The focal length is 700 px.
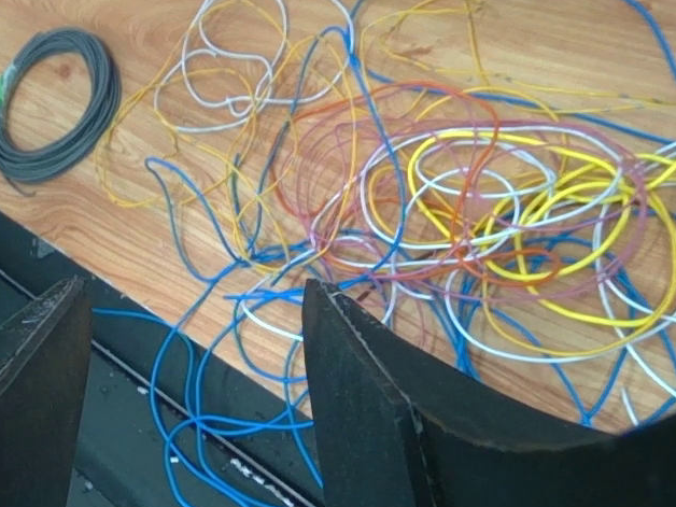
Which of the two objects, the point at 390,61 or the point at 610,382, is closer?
the point at 610,382

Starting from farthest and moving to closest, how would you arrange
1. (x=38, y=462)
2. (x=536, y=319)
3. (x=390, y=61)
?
(x=390, y=61)
(x=536, y=319)
(x=38, y=462)

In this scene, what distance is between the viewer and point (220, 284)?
400 mm

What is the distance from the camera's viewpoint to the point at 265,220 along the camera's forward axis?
402 mm

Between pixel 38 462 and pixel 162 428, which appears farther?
pixel 162 428

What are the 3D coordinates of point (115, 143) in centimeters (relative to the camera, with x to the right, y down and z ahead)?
(-15.2, -7.5, 45.4)

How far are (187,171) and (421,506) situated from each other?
1.247ft

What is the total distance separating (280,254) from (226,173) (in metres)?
0.067

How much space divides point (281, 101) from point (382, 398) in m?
0.350

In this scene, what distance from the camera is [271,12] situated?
444 mm

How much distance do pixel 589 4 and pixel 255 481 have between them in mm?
299

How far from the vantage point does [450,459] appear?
6.4 cm

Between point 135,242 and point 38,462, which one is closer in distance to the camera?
point 38,462

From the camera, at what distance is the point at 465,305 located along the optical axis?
355mm

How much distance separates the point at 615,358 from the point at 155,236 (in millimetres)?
255

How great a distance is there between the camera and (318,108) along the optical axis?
1.347 ft

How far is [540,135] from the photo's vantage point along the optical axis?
0.366 metres

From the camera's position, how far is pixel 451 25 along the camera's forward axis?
15.78 inches

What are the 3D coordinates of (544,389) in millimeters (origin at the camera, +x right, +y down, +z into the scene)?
(88, 60, 334)

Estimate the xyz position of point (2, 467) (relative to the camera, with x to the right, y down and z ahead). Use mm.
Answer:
(-41, 26, 80)

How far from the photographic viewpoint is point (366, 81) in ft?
1.331

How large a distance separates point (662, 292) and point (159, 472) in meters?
0.260

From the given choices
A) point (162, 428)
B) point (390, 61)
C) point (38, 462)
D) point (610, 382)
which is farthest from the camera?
point (390, 61)
